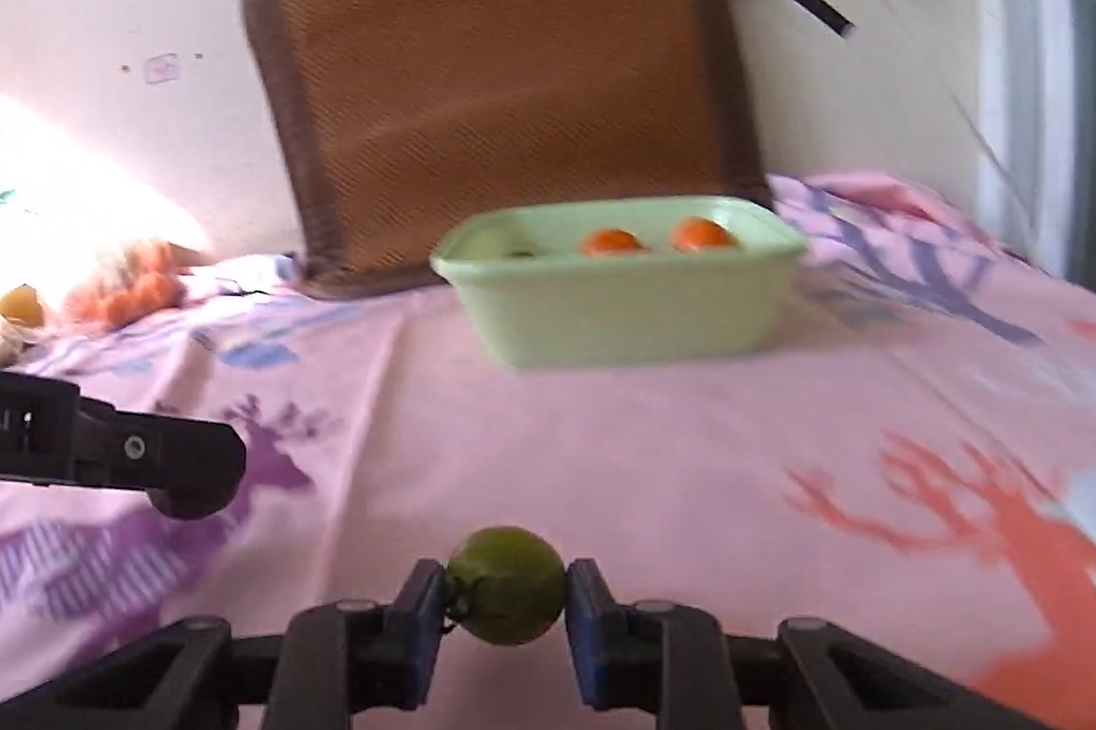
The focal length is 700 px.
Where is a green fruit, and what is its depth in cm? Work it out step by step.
Position in the image: (504, 578)
Opposite edges: (505, 527), (505, 645)
Apparent span = 645 − 527 = 118 px
Physical span ≈ 2.5 cm
Depth = focal length × physical span ÷ apparent span = 700 × 2.5 ÷ 118 = 14.8 cm
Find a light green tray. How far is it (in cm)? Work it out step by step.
Position in the image: (556, 306)
Opposite edges: (457, 293), (795, 272)
Apparent span = √((795 − 457)² + (293 − 272)²) = 339 px
Physical span ≈ 14.9 cm
Depth = focal length × physical span ÷ apparent span = 700 × 14.9 ÷ 339 = 30.8 cm
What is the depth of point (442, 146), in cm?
53.6
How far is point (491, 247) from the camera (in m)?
0.42
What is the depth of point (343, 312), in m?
0.46
